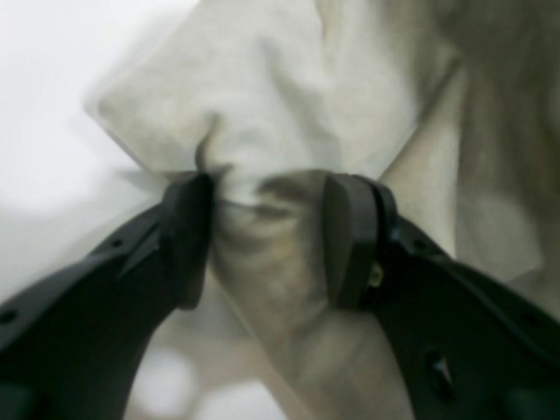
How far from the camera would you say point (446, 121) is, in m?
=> ~0.122 meters
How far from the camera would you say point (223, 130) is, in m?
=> ~0.102 meters
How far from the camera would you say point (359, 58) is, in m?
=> ~0.117 meters
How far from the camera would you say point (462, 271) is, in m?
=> ~0.068 meters
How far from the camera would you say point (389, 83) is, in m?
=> ~0.120 meters
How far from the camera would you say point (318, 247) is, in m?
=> ~0.108 meters
